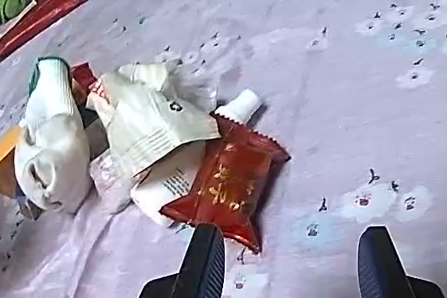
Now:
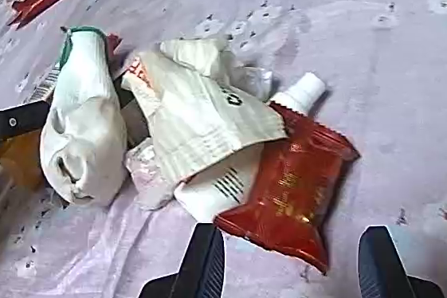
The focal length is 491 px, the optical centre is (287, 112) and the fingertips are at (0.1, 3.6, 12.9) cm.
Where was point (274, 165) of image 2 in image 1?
[211, 162]
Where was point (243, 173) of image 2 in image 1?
[187, 173]
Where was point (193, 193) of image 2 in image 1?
[145, 191]
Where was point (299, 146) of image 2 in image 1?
[233, 146]
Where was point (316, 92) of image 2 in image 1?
[254, 106]
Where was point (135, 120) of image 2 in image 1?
[98, 138]
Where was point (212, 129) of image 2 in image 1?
[156, 130]
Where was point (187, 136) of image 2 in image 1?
[137, 138]
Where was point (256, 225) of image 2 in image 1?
[196, 212]
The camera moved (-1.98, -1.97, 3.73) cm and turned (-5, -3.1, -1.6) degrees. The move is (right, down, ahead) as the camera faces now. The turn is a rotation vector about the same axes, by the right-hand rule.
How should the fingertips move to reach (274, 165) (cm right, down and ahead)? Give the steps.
Match in image 1: (211, 162)
Lens distortion: small
Corrected for the turn = (211, 162) rotated by (5, 3.1, 1.6) degrees = (238, 117)
Disparity in y = 117 - 165 = -48 px
Pixels from centre = 117 - 112 = 5 px
Depth = (focal length × move down - pixels from centre × move ahead) / disparity = (491 × (-1.97) - 5 × 3.73) / (-48) = (-967.27 - 18.65) / (-48) = -985.92 / (-48) = 20.5 cm
Right of the camera = (x - centre x) × depth / focal length = (274 - 287) × 20.5 / 491 = -0.5 cm
Down from the camera = (y - centre y) × depth / focal length = (165 - 112) × 20.5 / 491 = 2.2 cm
From the fingertips = (right, down, depth) - fingertips = (-0.5, 2.2, 20.5) - (0.1, 3.6, 12.9) = (-0.6, -1.4, 7.6) cm
Between the fingers? no
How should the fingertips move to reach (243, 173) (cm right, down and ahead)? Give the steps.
Match in image 1: (187, 173)
Lens distortion: small
Corrected for the turn = (187, 173) rotated by (5, 3.1, 1.6) degrees = (214, 127)
Disparity in y = 127 - 173 = -46 px
Pixels from centre = 127 - 112 = 15 px
Depth = (focal length × move down - pixels from centre × move ahead) / disparity = (491 × (-1.97) - 15 × 3.73) / (-46) = (-967.27 - 55.95) / (-46) = -1023.22 / (-46) = 22.2 cm
Right of the camera = (x - centre x) × depth / focal length = (243 - 287) × 22.2 / 491 = -2.0 cm
Down from the camera = (y - centre y) × depth / focal length = (173 - 112) × 22.2 / 491 = 2.8 cm
From the fingertips = (right, down, depth) - fingertips = (-2.0, 2.8, 22.2) - (0.1, 3.6, 12.9) = (-2.1, -0.8, 9.3) cm
Between the fingers? no
